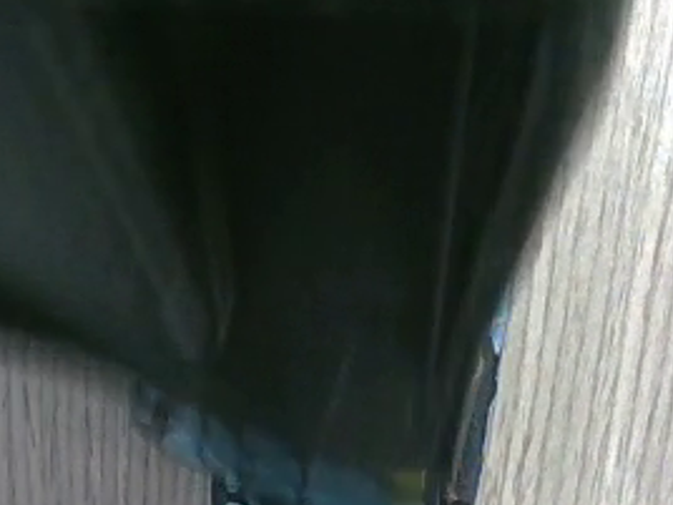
Q: What's the camera depth reading for the spot at pixel (x=498, y=496)?
A: 15.2 cm
Q: What distance is there between the spot at pixel (x=593, y=84) and the spot at pixel (x=169, y=456)?
A: 8.1 cm
Q: Estimate the distance from the camera to the spot at pixel (x=661, y=410).
A: 15.0 cm
Q: The spot at pixel (x=169, y=456) is how far from the camera?
A: 14.9 cm
Q: What depth does the camera see the spot at pixel (x=593, y=84) at?
A: 13.2 cm
Q: What's the distance between the spot at pixel (x=498, y=496) and the spot at pixel (x=591, y=257)?
A: 4.0 cm
Q: Is the spot at pixel (x=139, y=468) more distant from the camera than 10 cm?
A: Yes
Q: Please determine how far apart the spot at pixel (x=470, y=483) and the spot at pixel (x=139, y=468) are.
A: 5.1 cm
